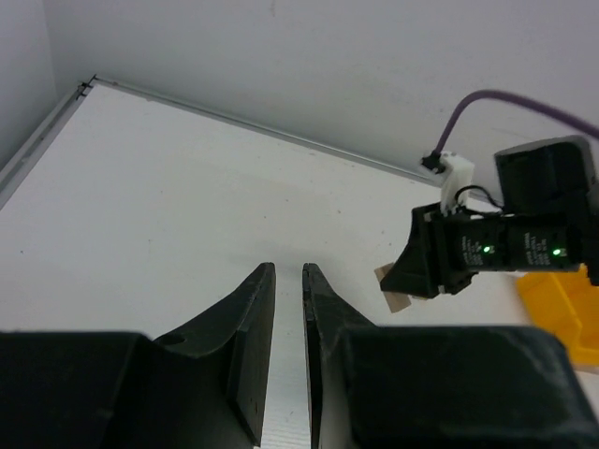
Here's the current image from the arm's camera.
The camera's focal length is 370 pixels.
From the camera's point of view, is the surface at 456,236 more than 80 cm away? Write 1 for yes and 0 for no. 0
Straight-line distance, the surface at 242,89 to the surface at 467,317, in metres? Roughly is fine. Approximately 0.58 m.
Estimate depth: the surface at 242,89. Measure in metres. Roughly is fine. Roughly 0.71 m from the viewpoint.
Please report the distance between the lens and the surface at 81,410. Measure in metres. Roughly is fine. It's 0.03 m away.
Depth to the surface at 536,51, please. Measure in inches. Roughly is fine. The camera is 26 in from the surface at 536,51.
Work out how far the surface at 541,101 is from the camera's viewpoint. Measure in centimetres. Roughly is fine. The depth is 72 cm.
